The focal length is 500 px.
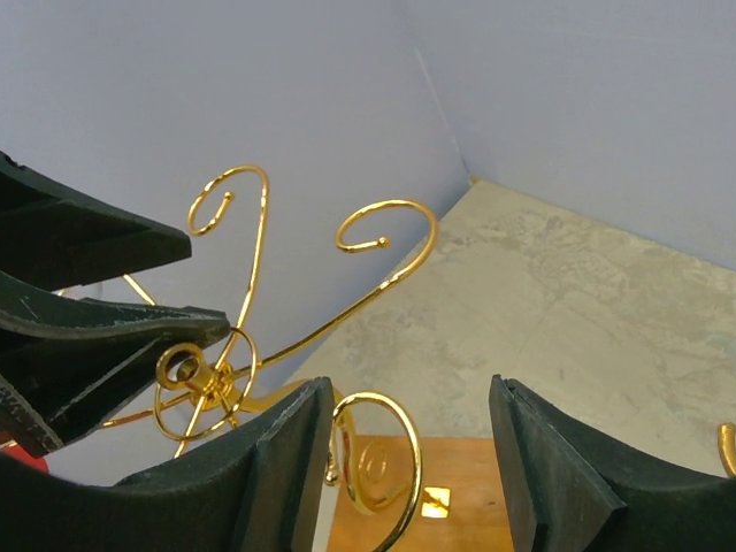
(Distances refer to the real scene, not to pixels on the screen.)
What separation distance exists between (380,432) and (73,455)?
1.086 ft

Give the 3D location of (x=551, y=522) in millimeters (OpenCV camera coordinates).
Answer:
(31, 42, 81)

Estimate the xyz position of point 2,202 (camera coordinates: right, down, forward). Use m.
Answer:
(-0.134, -0.027, 0.197)

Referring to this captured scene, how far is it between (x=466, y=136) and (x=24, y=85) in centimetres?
47.3

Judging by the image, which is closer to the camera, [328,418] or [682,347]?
[328,418]

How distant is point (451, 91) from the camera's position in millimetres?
618

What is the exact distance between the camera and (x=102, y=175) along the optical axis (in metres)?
0.481

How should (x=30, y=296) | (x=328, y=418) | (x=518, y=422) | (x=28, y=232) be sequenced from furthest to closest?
(x=28, y=232) > (x=30, y=296) > (x=328, y=418) > (x=518, y=422)

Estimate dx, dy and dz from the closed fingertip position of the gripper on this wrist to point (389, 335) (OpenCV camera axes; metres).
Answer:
(0.014, 0.045, 0.472)

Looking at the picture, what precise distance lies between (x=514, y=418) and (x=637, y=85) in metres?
0.402

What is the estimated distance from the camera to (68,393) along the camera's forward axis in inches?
7.52

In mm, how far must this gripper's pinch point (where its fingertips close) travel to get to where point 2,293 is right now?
119

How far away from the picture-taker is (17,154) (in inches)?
17.43

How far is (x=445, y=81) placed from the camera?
0.610 metres

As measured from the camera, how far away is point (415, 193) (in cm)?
69.7

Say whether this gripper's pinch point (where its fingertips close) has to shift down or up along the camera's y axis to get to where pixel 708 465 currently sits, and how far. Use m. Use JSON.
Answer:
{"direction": "down", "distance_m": 0.127}

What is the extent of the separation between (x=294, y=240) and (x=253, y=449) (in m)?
0.542

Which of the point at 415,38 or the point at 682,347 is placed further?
the point at 415,38

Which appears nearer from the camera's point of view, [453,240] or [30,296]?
[30,296]

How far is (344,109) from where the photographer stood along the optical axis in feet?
1.927

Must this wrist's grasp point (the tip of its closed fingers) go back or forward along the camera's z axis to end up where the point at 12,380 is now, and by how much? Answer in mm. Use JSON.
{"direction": "forward", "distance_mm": 24}

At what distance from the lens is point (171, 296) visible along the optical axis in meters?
0.562

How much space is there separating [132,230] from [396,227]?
48.5 cm

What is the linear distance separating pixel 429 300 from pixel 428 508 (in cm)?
25.3

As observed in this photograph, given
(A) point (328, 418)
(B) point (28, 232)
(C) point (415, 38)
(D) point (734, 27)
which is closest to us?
(A) point (328, 418)

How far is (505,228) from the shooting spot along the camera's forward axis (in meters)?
0.634

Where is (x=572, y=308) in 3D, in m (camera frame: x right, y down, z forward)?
(0.221, 0.035, 0.520)
